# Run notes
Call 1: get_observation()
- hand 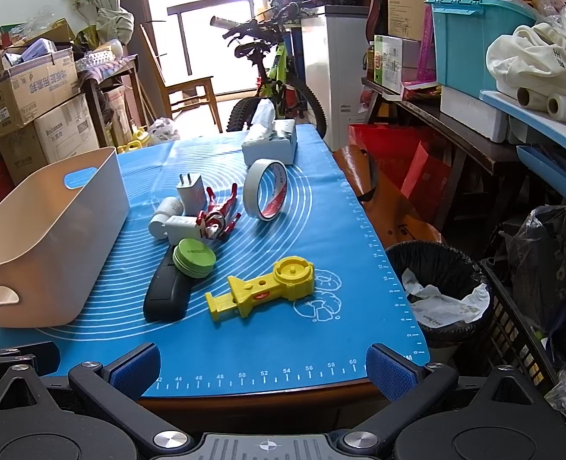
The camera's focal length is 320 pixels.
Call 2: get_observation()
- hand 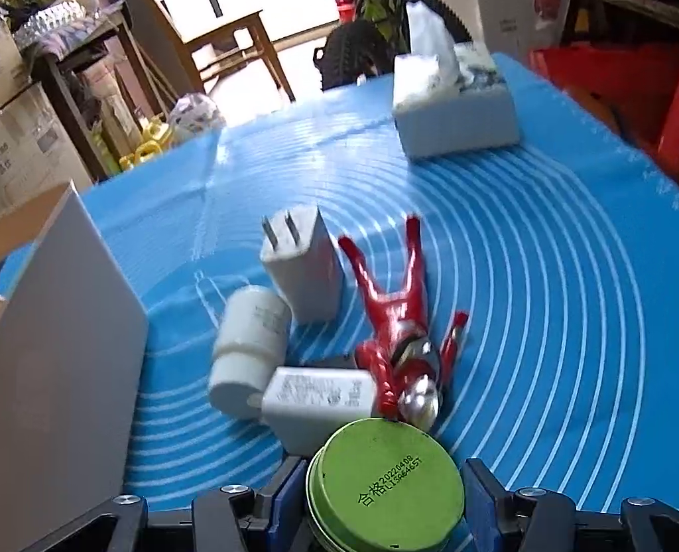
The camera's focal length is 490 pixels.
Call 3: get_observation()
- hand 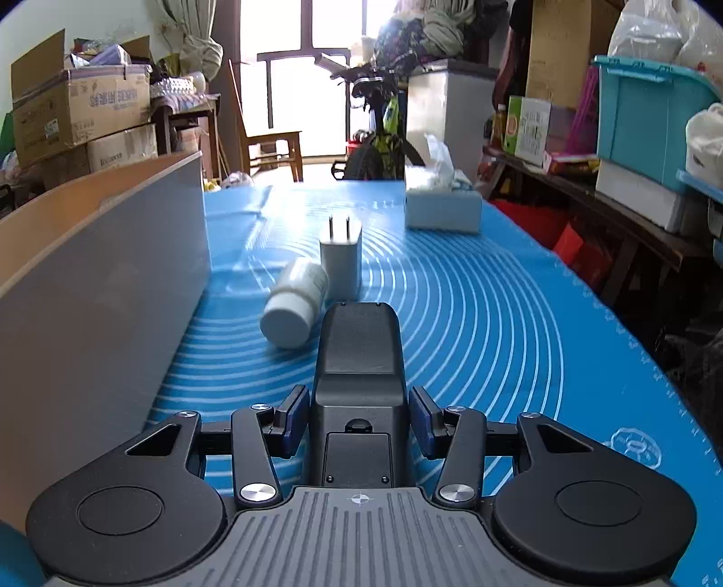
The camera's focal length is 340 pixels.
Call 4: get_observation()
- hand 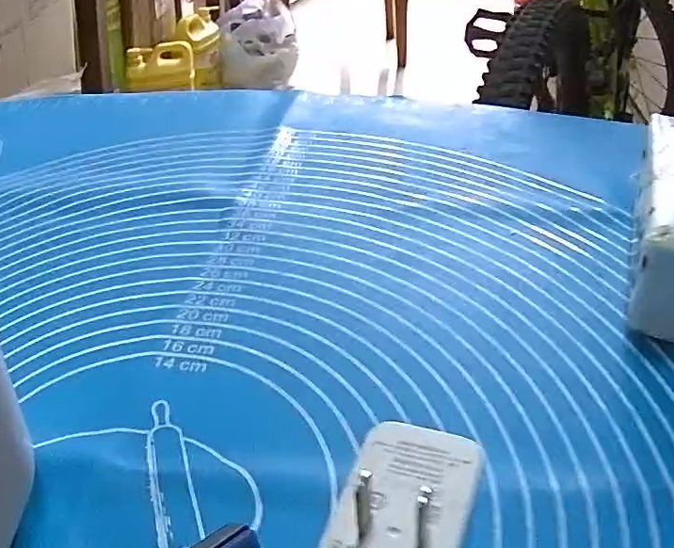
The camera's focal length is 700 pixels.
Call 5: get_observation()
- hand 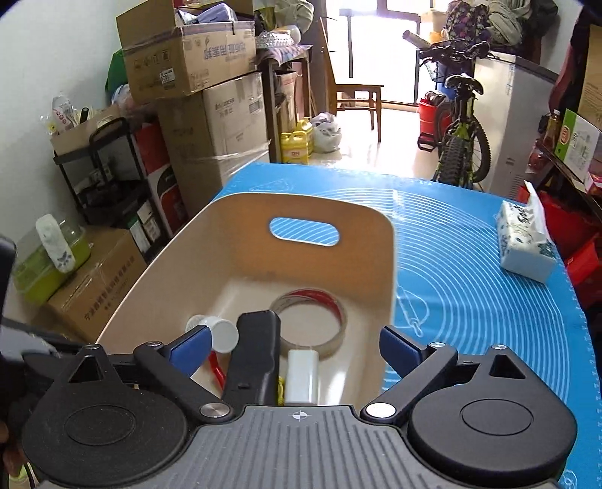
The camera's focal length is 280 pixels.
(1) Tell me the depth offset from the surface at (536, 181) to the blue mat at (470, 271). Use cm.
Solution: approximately -52.1 cm
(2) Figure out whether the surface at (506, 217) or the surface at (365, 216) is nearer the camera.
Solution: the surface at (365, 216)
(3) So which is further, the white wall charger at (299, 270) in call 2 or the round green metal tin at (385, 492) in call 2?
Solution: the white wall charger
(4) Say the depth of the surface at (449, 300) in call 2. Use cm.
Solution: approximately 26.1 cm
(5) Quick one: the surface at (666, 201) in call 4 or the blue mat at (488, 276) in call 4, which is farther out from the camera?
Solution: the blue mat at (488, 276) in call 4
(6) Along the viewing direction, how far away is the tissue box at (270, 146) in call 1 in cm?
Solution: approximately 57.7 cm
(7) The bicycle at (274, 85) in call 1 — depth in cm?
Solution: approximately 118.9 cm
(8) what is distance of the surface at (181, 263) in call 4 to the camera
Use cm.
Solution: approximately 31.6 cm
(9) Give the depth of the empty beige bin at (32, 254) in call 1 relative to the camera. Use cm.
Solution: approximately 24.8 cm
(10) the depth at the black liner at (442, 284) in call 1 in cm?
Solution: approximately 67.2 cm
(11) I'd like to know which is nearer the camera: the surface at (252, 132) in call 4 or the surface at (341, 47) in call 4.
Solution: the surface at (252, 132) in call 4
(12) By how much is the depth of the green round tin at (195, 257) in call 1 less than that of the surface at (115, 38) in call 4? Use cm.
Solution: 99.5 cm
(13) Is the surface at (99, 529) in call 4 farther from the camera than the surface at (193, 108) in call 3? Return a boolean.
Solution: false
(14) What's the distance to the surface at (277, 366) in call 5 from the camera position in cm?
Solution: approximately 23.5 cm
